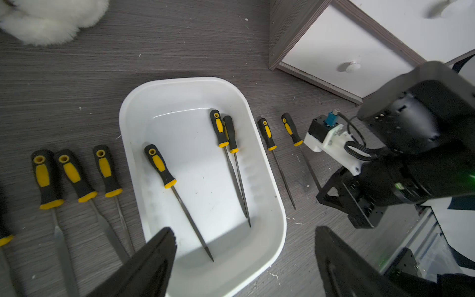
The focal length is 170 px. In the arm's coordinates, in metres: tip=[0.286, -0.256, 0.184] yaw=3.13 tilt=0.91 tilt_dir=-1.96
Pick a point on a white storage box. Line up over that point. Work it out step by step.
White storage box: pixel (180, 80)
Going straight down, the gripper lands at: (193, 220)
Error right in the picture ≈ -0.043 m
Error up in the picture ≈ 0.162 m
Picture right, in the arm's axes = (cos(yaw), sin(yaw)) = (cos(3.13), sin(3.13)) = (-1.000, 0.012)
Picture up, in the arm's axes = (-sin(yaw), cos(yaw)) = (-0.012, -1.000)
Move = error right × picture right + error up × picture up = -0.043 × (-1.000, 0.012) + 0.162 × (-0.012, -1.000) = (0.041, -0.163) m
New position = tip + move = (0.286, -0.256) + (0.041, -0.163) = (0.327, -0.419) m
Distance to move = √(0.041² + (-0.163)²) = 0.168 m
Lined up already (within 0.02 m)? 0.168 ≥ 0.02, so no
